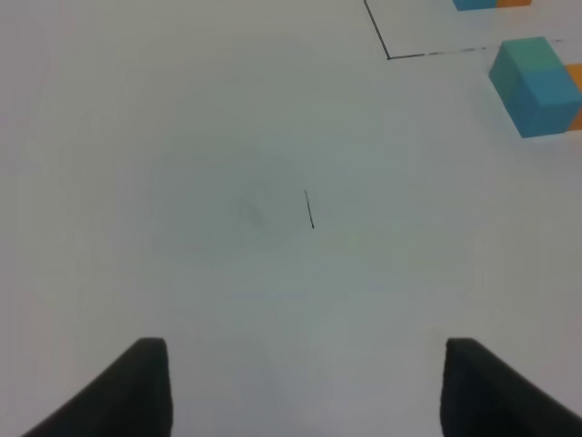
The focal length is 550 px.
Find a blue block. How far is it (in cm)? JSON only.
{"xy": [544, 104], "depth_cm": 41.8}
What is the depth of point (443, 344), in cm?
34.9
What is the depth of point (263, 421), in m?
0.323
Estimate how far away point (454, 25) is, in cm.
51.9
